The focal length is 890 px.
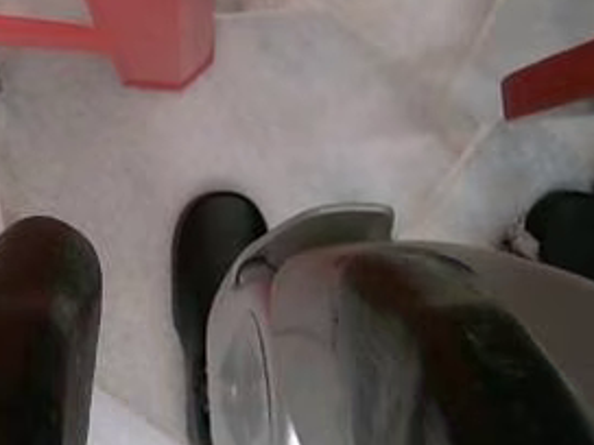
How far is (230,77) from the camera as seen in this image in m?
0.630

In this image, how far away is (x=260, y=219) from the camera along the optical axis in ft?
2.080

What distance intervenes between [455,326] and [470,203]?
0.599m

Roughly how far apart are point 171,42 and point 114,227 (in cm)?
19.0

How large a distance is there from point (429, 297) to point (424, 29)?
1.942ft

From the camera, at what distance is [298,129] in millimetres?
642

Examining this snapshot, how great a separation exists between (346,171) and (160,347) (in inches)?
7.21

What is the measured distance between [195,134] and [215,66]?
5.0 centimetres

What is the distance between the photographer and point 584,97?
1.132 feet

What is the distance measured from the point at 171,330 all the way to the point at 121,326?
3.6 cm

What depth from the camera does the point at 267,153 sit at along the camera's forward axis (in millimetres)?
639

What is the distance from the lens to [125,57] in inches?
20.62

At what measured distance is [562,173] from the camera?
679 millimetres

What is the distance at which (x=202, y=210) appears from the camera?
62.3 centimetres

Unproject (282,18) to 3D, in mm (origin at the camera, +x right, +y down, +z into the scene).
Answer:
(-12, -144, 635)

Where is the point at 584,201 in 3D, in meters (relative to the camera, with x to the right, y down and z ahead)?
(0.200, -0.015, 0.671)

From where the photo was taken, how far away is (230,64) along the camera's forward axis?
0.630 m

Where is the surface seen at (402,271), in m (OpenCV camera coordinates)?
(0.011, 0.005, 0.098)
